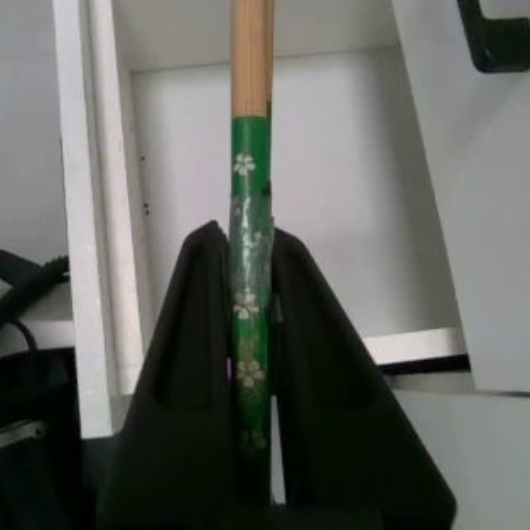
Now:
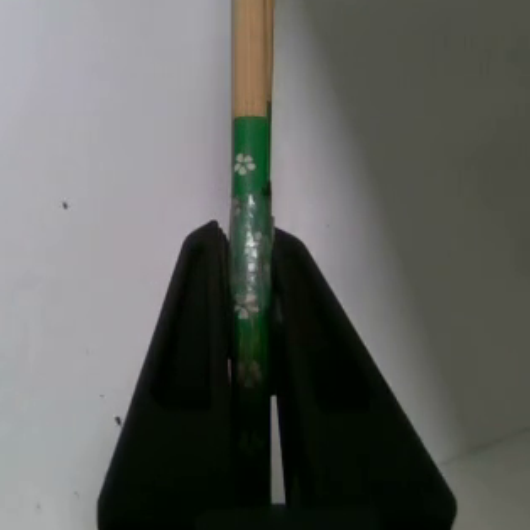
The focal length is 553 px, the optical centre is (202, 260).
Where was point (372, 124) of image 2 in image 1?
[413, 152]
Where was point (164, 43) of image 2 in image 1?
[314, 106]
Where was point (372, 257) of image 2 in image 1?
[404, 217]
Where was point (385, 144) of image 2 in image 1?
[419, 163]
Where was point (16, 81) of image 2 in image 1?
hidden
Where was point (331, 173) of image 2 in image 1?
[388, 174]
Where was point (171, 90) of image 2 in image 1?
[315, 129]
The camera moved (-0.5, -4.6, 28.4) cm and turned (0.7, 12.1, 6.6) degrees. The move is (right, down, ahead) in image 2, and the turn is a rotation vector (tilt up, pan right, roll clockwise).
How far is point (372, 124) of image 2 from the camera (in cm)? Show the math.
Same point in image 1: (413, 152)
Lens distortion: small
Corrected for the turn = (413, 152) rotated by (-0.7, -12.1, -6.6) degrees = (275, 149)
Parallax in x = 275 - 372 = -97 px
Pixels from centre = 275 - 202 = 73 px
Depth = (focal length × move right - pixels from centre × move ahead) / parallax = (553 × (-0.5) - 73 × 28.4) / (-97) = (-276.5 - 2073.2) / (-97) = -2349.7 / (-97) = 24.2 cm
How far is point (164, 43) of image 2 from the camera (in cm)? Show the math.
Same point in image 1: (314, 106)
Lens distortion: small
Corrected for the turn = (314, 106) rotated by (-0.7, -12.1, -6.6) degrees = (178, 111)
Parallax in y = 111 - 43 = 68 px
Pixels from centre = 111 - 260 = -149 px
Depth = (focal length × move down - pixels from centre × move ahead) / parallax = (553 × (-4.6) - (-149) × 28.4) / 68 = (-2543.8 - (-4231.6)) / 68 = 1687.8 / 68 = 24.8 cm
